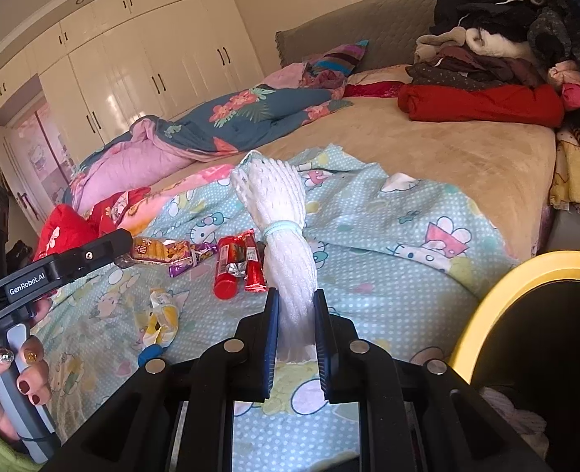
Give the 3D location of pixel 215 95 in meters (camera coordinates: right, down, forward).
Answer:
(-0.855, -1.586, 2.484)

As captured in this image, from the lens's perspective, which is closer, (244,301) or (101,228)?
(244,301)

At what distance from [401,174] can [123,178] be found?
3.828 feet

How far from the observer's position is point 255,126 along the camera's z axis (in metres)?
0.858

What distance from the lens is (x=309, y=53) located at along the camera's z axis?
5.286ft

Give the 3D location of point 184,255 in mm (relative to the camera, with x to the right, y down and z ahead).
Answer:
(-90, 17, 205)

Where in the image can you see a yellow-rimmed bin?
(547,264)

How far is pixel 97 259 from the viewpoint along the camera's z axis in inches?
5.61

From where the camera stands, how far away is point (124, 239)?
0.535 ft

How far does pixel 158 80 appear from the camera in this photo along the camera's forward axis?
2.064 metres

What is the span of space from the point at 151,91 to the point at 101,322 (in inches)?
105.38

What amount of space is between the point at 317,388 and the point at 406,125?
2.146 feet

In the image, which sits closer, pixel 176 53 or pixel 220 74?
pixel 176 53

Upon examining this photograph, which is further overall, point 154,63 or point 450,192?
point 154,63

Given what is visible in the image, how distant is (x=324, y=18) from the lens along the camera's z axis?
134.0cm

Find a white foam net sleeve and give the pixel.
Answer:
[289, 266]

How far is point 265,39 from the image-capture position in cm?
218.9

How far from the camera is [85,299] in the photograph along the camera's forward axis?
1.270 ft

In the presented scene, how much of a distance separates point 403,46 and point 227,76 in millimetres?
2114
